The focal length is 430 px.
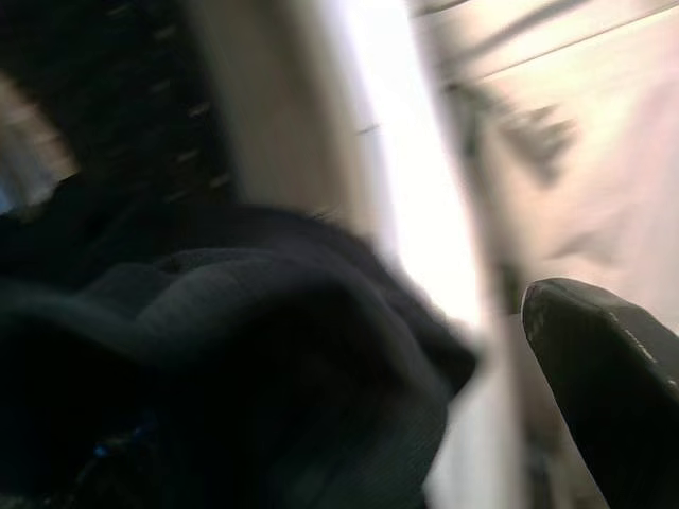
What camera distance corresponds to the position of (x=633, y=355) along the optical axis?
0.065 metres

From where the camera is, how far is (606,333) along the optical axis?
0.070 meters

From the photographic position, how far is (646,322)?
69 mm

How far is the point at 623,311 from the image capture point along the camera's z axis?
7.1 cm

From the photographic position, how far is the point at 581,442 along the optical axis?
7.9 centimetres

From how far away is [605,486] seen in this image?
0.073 m

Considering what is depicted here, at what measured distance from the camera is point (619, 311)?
71 mm

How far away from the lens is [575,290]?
3.18 inches

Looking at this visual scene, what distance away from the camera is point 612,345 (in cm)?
6.9
